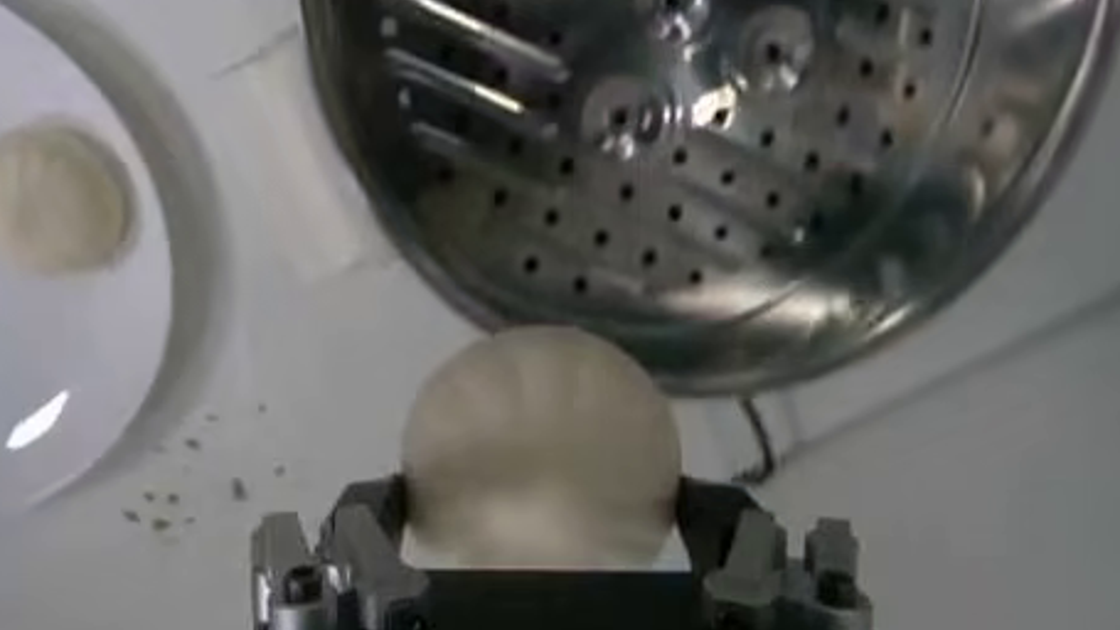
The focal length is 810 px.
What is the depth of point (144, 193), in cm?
44.7
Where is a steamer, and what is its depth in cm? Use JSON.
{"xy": [715, 82], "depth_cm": 34.5}
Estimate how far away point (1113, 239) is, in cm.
56.6
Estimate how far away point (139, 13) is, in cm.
44.4
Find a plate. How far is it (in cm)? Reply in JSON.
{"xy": [77, 340], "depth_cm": 48.2}
